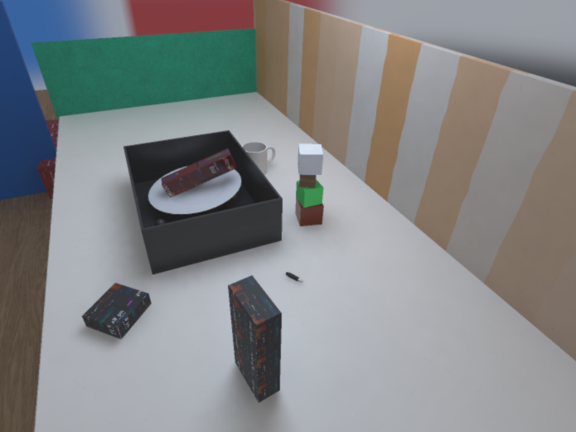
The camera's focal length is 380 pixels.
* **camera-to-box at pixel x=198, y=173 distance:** 0.955 meters
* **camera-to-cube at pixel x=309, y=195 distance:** 0.900 meters
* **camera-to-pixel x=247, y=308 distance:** 0.497 meters
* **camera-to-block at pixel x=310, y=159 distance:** 0.847 meters
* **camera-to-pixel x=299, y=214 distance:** 0.939 meters
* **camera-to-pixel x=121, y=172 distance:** 1.147 meters
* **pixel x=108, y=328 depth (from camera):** 0.662 meters
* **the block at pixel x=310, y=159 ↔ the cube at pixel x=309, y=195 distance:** 0.093 meters
